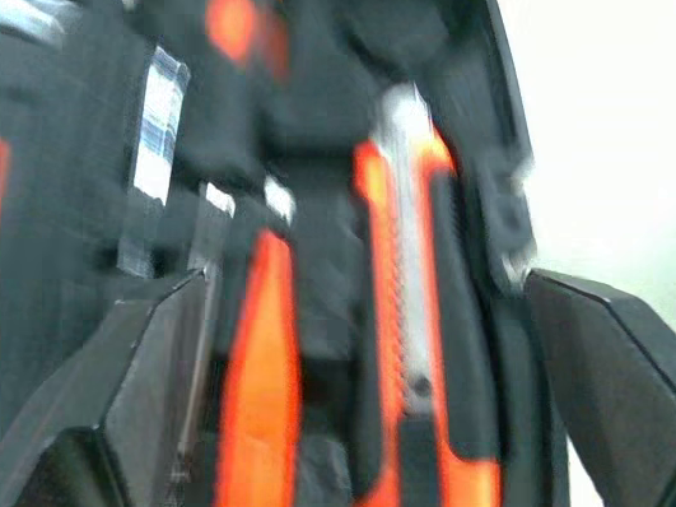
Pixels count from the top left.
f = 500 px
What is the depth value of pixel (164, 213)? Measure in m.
About 0.160 m.
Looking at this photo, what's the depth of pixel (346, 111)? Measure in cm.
About 18.1 cm.
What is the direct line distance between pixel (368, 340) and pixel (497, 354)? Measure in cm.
About 3.7 cm.
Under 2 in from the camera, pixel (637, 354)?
Nope.
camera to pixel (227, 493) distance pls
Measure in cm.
About 12.8 cm.
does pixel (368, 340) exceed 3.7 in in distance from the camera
Yep.
